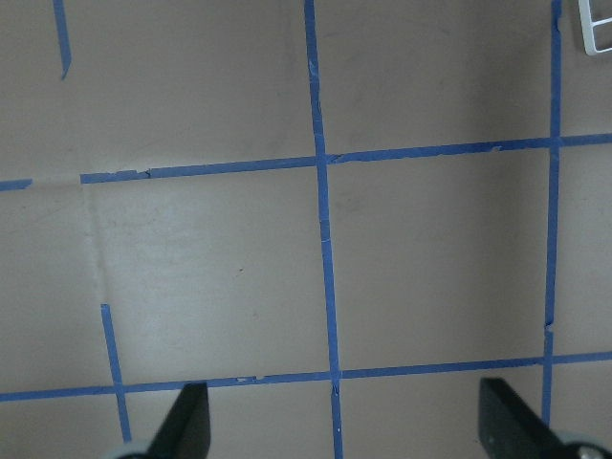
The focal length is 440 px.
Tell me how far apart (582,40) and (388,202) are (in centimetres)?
24.5

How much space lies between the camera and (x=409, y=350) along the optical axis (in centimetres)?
49.3

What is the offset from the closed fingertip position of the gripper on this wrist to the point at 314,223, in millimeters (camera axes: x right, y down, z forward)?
(-8, -64, 307)

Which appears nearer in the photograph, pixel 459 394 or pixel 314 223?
pixel 314 223

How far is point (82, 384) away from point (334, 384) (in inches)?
11.29

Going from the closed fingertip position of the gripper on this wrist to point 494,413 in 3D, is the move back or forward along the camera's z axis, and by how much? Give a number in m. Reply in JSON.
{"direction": "back", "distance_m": 0.027}

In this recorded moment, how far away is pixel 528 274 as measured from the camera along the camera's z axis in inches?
18.72

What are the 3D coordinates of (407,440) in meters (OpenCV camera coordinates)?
(0.112, 0.249, 0.514)

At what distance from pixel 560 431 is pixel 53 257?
0.605 meters

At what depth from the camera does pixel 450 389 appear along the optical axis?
50.1cm

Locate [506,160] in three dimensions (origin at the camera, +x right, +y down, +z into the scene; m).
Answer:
(0.200, -0.068, 0.453)

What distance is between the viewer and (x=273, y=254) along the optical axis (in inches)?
18.63

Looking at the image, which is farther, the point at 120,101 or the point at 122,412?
the point at 122,412

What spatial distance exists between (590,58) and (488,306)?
270mm

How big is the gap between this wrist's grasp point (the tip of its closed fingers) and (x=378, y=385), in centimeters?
36.8

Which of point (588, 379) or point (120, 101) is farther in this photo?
point (588, 379)

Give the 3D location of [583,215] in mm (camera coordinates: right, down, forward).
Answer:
(286, -12, 463)

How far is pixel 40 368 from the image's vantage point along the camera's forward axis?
0.499 m

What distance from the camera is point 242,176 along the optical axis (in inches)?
18.02

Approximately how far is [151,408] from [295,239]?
0.260 meters

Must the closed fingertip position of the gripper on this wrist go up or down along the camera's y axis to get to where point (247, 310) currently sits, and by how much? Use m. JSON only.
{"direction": "down", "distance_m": 0.032}

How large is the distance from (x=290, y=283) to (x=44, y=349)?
0.945 feet

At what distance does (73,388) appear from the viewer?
0.504 metres

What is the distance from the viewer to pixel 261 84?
0.441 metres

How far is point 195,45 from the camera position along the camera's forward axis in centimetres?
43.4
